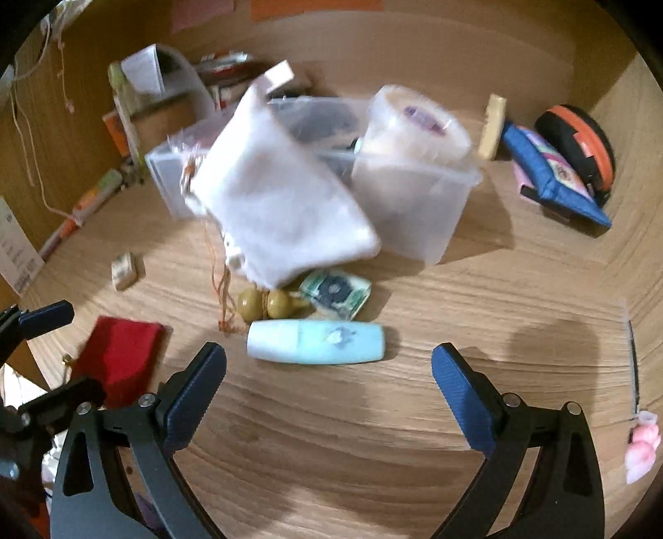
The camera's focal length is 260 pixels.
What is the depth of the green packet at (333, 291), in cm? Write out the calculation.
True span: about 2.5 cm
Endpoints: (324, 309), (344, 272)
Apparent span = sqrt((344 - 324)^2 + (309 - 272)^2) = 42 px
Depth = focal length * true span / apparent span = 260 * 2.5 / 42 = 15.5 cm
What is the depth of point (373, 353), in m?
0.12
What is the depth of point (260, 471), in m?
0.09
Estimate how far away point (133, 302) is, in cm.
16.2
